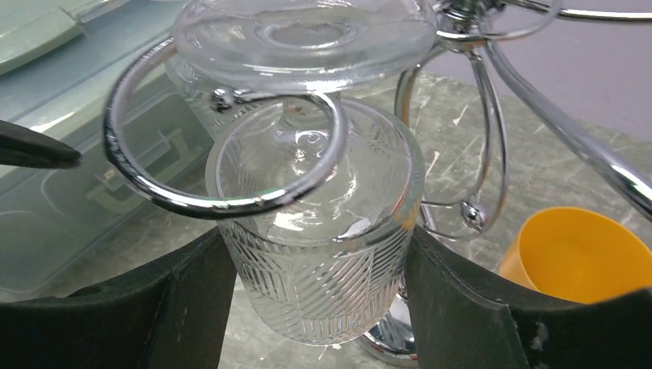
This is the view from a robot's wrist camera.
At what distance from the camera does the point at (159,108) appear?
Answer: Roughly 378 mm
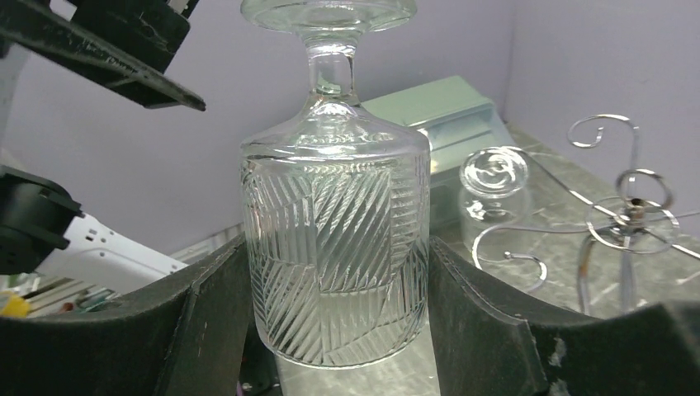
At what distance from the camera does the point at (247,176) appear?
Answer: Roughly 109 mm
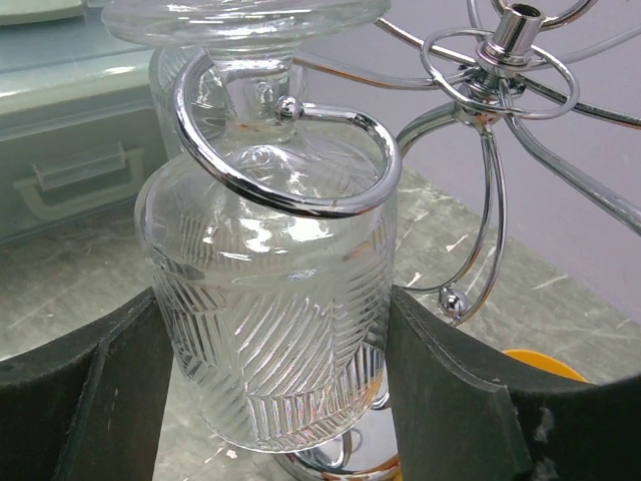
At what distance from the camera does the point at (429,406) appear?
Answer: Roughly 98 mm
